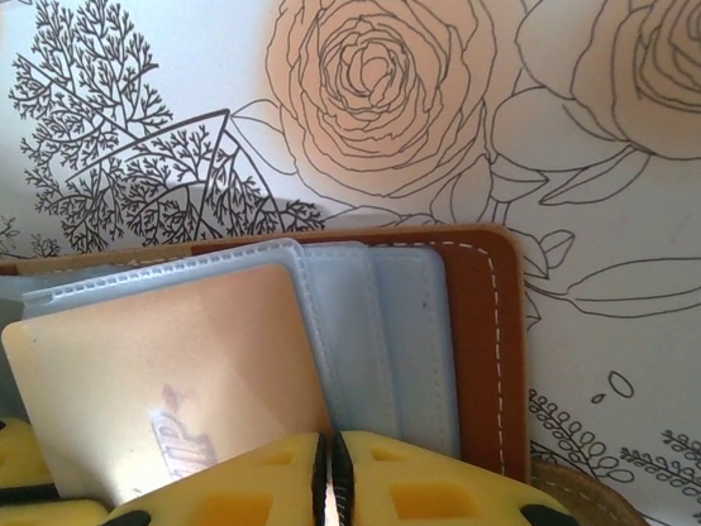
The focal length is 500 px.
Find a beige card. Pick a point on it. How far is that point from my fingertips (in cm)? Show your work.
Where the fingertips would meet: at (335, 452), depth ≈ 9.3 cm
Beige card: at (152, 387), depth ≈ 9.1 cm
Ahead = object depth - fingertip depth = 9.1 - 9.3 = -0.2 cm
Right of the fingertips ≈ -3.4 cm
Down from the fingertips ≈ -1.3 cm
Straight-line distance = √(ahead² + right² + down²) = √((-0.2)² + (-3.4)² + (-1.3)²) = 3.6 cm
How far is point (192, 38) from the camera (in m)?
0.087
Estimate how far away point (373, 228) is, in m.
0.083
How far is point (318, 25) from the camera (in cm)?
7.7
